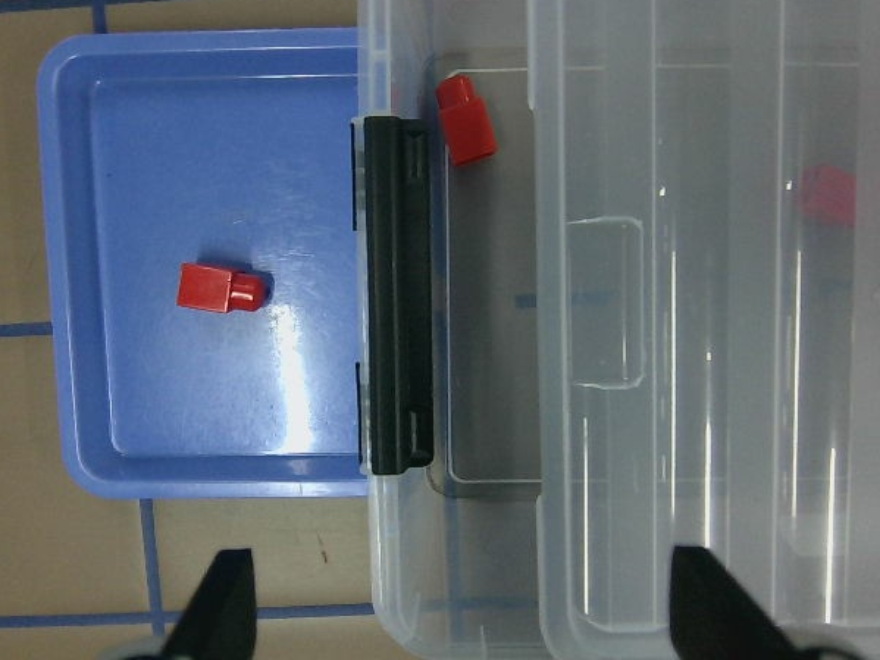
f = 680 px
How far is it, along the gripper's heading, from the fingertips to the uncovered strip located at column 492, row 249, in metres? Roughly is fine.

roughly 0.35 metres

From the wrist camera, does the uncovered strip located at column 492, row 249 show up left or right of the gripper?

right

